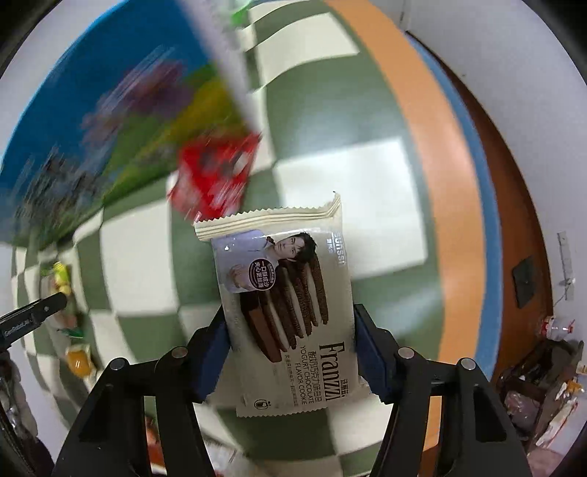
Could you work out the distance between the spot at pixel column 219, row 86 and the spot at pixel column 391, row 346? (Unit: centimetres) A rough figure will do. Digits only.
14
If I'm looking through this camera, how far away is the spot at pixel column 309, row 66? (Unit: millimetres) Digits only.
122
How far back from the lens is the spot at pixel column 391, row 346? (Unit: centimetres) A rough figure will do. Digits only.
8
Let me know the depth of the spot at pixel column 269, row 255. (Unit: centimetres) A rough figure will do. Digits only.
10
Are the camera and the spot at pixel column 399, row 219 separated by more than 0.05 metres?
yes
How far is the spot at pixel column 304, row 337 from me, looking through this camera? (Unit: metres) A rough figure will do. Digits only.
0.10
